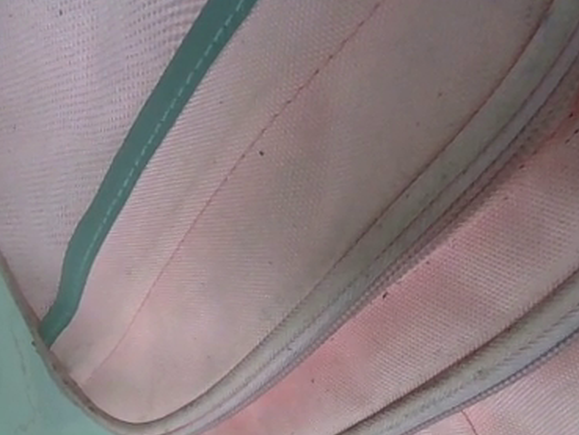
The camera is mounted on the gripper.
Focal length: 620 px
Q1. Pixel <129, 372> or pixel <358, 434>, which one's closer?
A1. pixel <358, 434>

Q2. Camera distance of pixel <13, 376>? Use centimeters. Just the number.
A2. 50.2

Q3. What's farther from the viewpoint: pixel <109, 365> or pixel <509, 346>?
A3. pixel <109, 365>

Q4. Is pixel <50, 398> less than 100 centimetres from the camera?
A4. Yes.

